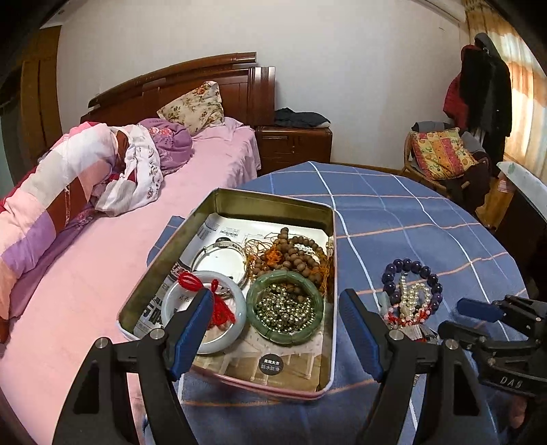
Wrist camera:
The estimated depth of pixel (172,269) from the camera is 7.4 inches.
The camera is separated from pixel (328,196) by 12.7 inches.
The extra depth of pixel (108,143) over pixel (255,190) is 7.8 inches.
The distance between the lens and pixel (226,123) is 48.4 inches.
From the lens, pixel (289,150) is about 54.8 inches away.
